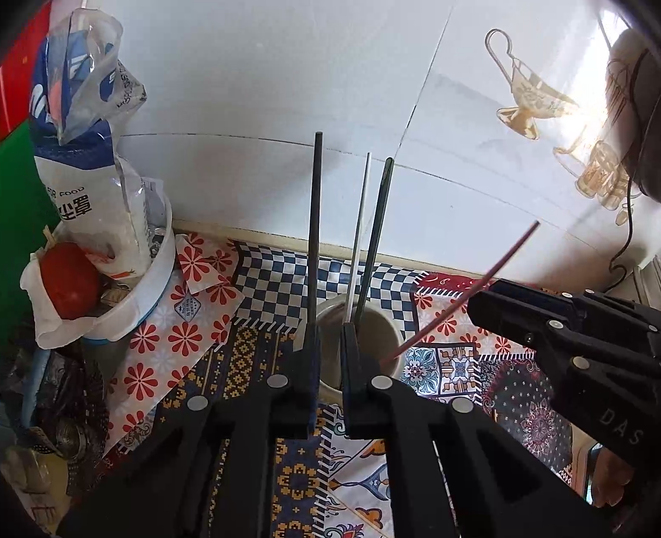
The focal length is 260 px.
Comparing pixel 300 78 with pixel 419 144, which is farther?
pixel 419 144

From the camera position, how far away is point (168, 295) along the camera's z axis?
0.271m

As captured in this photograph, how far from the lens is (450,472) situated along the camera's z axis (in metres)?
0.050

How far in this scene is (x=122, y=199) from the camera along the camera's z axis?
140 mm

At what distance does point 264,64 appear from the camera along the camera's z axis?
15.2cm

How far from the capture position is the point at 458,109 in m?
0.167

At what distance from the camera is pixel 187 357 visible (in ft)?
0.800

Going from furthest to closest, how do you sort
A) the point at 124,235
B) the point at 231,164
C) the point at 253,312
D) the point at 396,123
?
1. the point at 253,312
2. the point at 231,164
3. the point at 396,123
4. the point at 124,235

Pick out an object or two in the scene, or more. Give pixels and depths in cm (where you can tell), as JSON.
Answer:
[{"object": "dark grey chopstick", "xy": [314, 229]}, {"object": "plastic bag", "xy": [92, 174]}, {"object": "white tub", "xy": [142, 289], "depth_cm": 18.8}, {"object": "tomato", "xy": [70, 278]}]

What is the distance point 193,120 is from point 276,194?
11.8cm

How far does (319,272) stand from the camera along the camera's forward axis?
13.25 inches

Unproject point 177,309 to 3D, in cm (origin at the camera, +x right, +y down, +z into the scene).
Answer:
(-18.5, 4.9, 27.3)

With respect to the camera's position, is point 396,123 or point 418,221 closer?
point 396,123

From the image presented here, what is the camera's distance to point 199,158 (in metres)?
0.227

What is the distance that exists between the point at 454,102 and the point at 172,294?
1.173 ft

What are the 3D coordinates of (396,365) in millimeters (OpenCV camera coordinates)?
(54, 80, 200)

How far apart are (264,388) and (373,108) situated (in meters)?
0.206

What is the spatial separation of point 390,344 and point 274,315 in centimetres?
14.5
